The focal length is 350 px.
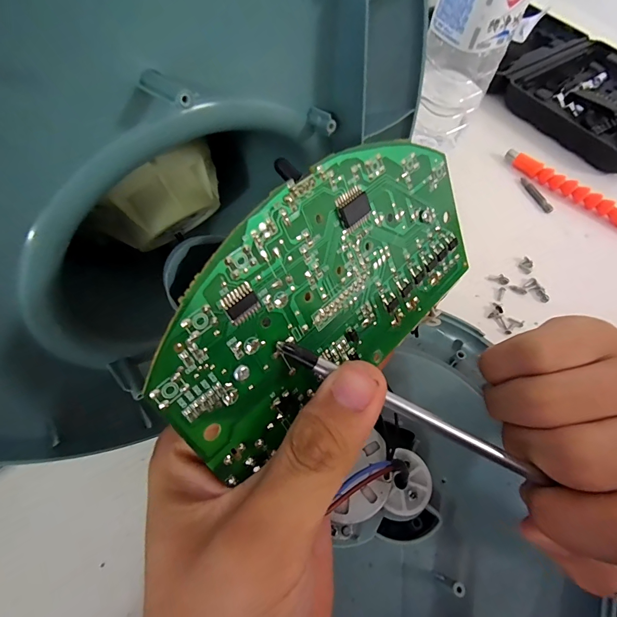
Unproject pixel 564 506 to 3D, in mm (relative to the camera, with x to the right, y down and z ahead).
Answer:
(88, 68, 121)

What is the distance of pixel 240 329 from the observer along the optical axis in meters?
0.10

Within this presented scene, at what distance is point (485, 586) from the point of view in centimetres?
19.0

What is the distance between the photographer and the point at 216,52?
129mm

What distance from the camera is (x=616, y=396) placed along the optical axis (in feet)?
0.41

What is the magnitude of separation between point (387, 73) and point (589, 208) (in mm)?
307

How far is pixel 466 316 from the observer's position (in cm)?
29.3

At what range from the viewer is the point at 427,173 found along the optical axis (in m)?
0.15

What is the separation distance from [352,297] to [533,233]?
0.994ft

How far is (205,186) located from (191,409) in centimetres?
14.3

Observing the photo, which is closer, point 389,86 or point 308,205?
point 308,205

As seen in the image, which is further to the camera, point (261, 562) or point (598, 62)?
point (598, 62)

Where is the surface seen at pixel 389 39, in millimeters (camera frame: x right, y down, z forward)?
(38, -124, 163)

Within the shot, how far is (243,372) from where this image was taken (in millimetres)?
108

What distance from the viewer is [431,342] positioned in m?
0.27

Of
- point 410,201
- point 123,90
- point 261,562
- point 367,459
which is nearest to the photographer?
point 261,562

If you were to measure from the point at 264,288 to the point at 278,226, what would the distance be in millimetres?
19

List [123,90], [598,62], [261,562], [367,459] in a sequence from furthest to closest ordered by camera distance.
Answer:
1. [598,62]
2. [367,459]
3. [123,90]
4. [261,562]

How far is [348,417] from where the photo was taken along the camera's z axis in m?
0.10

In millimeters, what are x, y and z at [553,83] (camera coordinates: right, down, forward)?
(319, -293, 458)

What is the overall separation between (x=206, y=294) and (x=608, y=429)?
0.454 ft

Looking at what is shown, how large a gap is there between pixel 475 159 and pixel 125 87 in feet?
1.23
